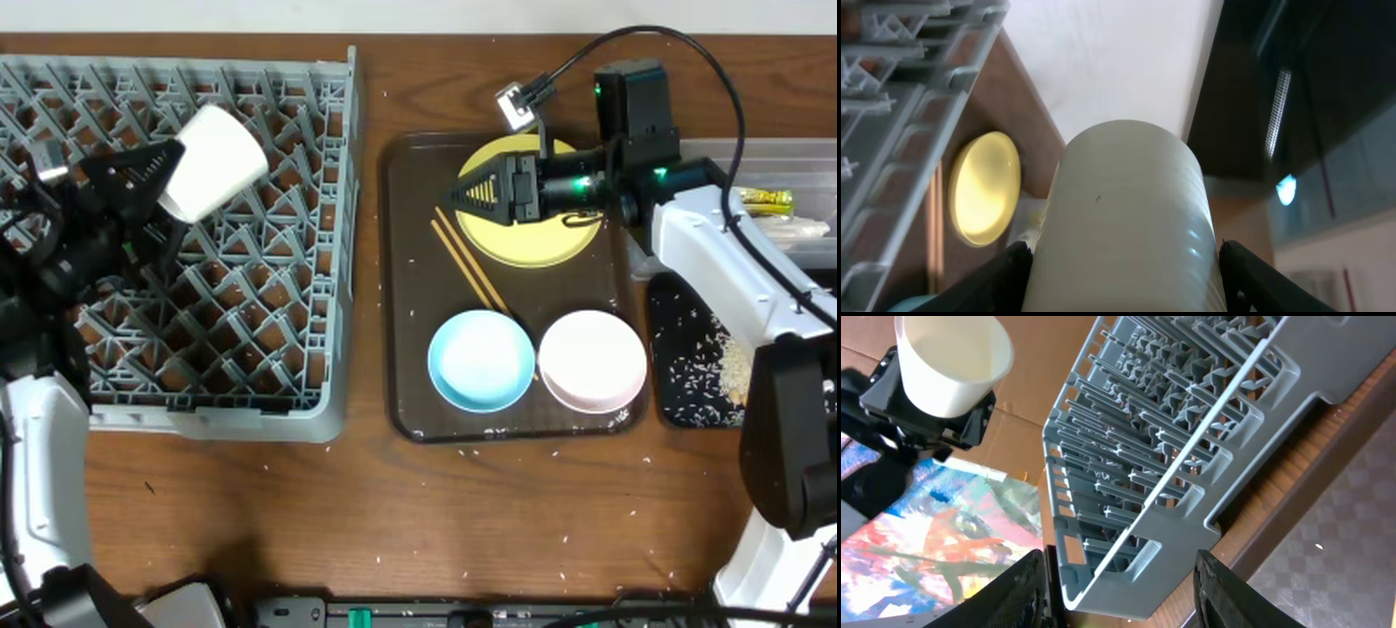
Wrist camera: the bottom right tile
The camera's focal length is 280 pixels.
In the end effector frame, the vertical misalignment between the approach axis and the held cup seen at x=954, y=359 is 6.0 cm up.
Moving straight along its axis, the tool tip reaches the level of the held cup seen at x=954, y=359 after 15.3 cm.
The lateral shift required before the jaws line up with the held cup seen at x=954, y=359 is 12.2 cm to the left.
